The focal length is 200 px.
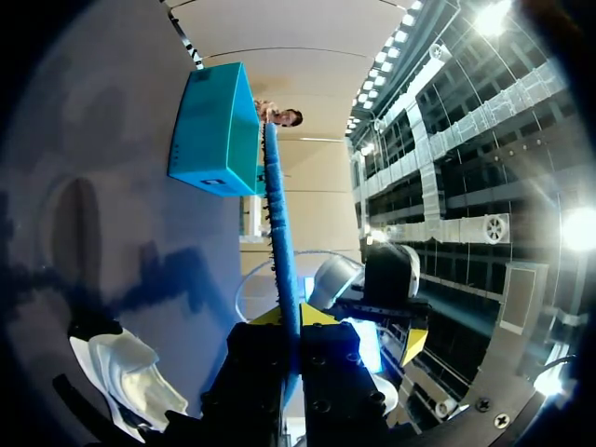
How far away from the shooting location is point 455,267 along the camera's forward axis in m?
3.59

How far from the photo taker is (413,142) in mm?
4519

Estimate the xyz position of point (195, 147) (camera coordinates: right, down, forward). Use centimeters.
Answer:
(-20.7, -16.5, 34.1)

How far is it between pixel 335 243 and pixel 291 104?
5.981 feet

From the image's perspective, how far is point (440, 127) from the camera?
3450 mm

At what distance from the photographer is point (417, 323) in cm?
17.4

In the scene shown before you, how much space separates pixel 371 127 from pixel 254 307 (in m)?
6.83

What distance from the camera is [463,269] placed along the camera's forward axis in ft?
10.98

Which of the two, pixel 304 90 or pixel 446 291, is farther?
pixel 446 291

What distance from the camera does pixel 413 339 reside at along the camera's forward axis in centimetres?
13.9

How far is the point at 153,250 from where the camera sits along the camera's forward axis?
30.1cm

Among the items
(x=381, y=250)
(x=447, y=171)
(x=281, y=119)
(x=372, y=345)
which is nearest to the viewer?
(x=381, y=250)

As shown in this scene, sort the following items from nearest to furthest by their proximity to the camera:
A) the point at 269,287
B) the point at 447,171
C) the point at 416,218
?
the point at 269,287 → the point at 447,171 → the point at 416,218

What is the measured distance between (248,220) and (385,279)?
6.186 feet

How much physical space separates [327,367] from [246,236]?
1860 mm

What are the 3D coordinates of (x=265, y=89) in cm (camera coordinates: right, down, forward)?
(-35.3, -160.0, 185.3)

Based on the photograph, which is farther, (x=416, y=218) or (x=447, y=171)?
(x=416, y=218)

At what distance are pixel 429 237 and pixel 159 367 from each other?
5461 mm

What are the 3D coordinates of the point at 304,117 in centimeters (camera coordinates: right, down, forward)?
(10.3, -149.1, 236.6)

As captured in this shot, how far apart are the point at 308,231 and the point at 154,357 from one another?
88.91 inches

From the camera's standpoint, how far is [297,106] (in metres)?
2.16

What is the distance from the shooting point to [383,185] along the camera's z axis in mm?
5957

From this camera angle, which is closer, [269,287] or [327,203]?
[269,287]
